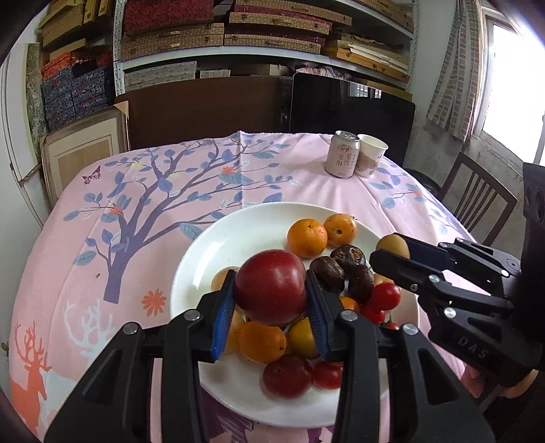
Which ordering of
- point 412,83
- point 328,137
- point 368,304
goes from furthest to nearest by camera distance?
point 412,83, point 328,137, point 368,304

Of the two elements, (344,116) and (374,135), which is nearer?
(344,116)

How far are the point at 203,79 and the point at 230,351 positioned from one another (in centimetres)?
111.0

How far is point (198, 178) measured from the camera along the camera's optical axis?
38.0 cm

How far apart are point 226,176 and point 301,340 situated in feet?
1.052

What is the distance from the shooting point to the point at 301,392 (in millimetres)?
120

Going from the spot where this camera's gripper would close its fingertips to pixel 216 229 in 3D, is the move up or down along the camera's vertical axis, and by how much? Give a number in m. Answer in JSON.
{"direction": "up", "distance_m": 0.030}

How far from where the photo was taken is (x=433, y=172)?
117.0 cm

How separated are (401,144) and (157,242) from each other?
1615 millimetres

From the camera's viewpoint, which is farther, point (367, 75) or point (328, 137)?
point (367, 75)

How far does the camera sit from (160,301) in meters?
0.195

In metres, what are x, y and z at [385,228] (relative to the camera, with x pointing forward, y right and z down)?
(0.314, 0.195, 0.006)

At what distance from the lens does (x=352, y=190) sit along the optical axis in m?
0.390

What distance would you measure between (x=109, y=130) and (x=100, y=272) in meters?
0.969

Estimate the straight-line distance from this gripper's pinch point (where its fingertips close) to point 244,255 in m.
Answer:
0.115

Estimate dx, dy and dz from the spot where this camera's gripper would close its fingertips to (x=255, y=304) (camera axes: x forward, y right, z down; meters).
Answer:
(-0.039, -0.006, 0.002)

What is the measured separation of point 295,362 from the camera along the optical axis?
132mm

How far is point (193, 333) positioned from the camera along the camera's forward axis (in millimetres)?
69

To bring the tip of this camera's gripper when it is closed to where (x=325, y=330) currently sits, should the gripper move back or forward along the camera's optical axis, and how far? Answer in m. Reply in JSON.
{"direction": "back", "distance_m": 0.059}

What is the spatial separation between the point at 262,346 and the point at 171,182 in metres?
0.336

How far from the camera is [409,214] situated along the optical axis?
1.115 feet

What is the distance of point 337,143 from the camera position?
38.6cm

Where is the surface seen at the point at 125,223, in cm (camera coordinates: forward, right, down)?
(27.7, -22.8, -0.2)

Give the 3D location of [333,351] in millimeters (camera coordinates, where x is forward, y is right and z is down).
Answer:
(63, 23, 45)

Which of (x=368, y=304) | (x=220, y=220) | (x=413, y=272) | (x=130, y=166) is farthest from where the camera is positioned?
(x=130, y=166)

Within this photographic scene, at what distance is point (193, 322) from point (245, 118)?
3.674 feet

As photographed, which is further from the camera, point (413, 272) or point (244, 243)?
point (244, 243)
